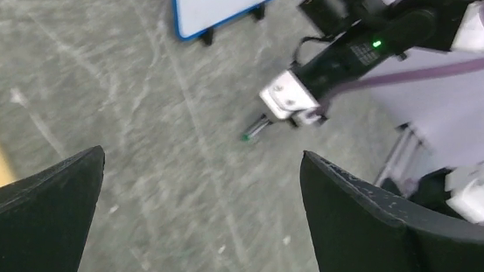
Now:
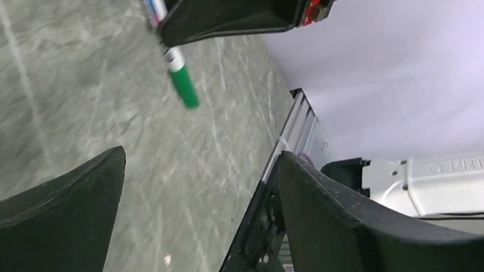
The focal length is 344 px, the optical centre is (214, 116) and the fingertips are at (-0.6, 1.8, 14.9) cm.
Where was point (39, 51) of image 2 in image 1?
[200, 102]
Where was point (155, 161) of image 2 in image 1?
[274, 172]
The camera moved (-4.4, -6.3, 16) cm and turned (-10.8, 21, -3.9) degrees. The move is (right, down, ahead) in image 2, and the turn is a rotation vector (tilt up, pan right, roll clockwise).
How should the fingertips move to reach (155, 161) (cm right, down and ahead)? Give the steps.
Same point in image 1: (274, 172)
Lens distortion: small
Corrected for the turn = (274, 172) rotated by (10.8, -21, 3.9) degrees = (145, 106)
Parallax in y = 106 − 161 = -55 px
Pixels from centre = 106 − 116 = -10 px
Depth = (focal length × move down − pixels from centre × move ahead) ÷ parallax = (344 × (-6.3) − (-10) × 16) ÷ (-55) = (-2167.2 − (-160)) ÷ (-55) = -2007.2 ÷ (-55) = 36.5 cm
Right of the camera = (x − centre x) × depth ÷ focal length = (155 − 214) × 36.5 ÷ 344 = -6.3 cm
Down from the camera = (y − centre y) × depth ÷ focal length = (161 − 116) × 36.5 ÷ 344 = 4.8 cm
Offset = (right, down, depth) − fingertips = (-6.3, 4.8, 36.5) − (-0.6, 1.8, 14.9) = (-5.7, 3.0, 21.6) cm
Between the fingers? no
